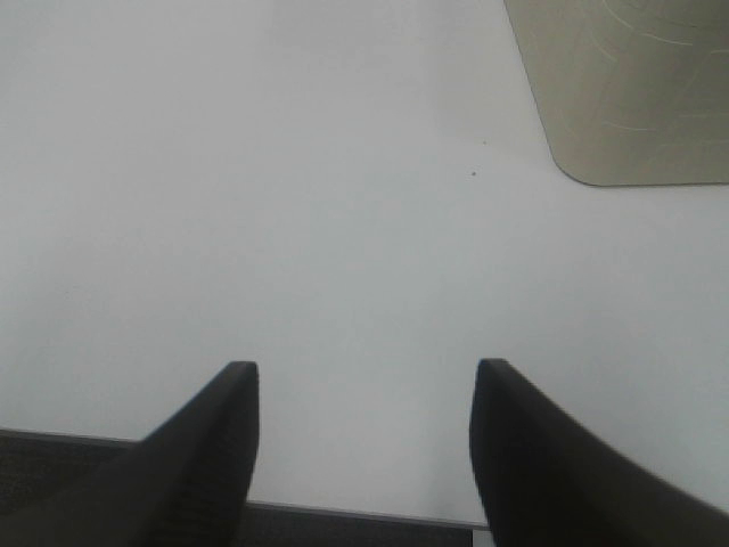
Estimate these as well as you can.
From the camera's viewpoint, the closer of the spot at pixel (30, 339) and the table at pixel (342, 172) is the spot at pixel (30, 339).
